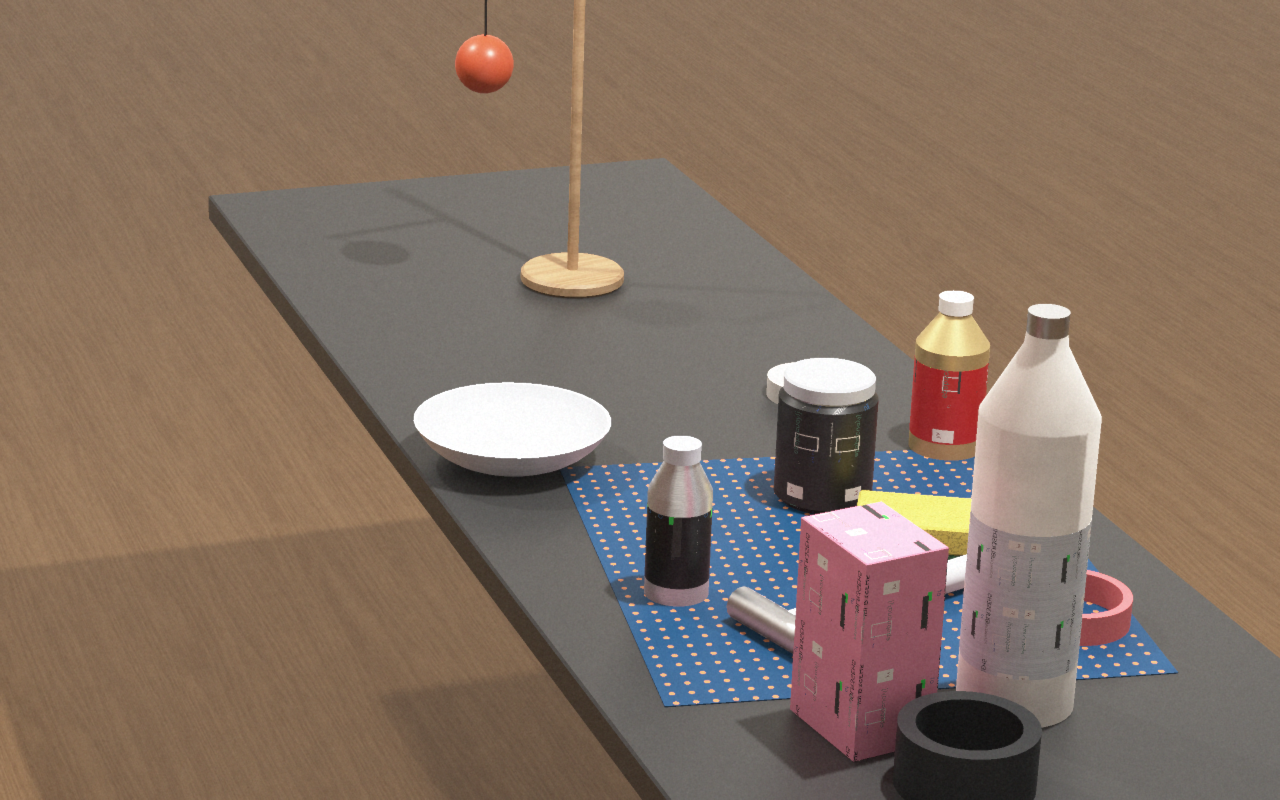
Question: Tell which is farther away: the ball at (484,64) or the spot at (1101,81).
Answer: The spot at (1101,81)

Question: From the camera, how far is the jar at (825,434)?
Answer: 8.3 feet

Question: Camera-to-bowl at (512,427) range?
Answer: 8.9 feet

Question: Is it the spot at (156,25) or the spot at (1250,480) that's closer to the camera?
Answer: The spot at (1250,480)

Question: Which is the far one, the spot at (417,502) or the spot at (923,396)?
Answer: The spot at (417,502)

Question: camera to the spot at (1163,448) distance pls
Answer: 14.7 feet

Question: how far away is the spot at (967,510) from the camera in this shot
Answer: 8.3 feet

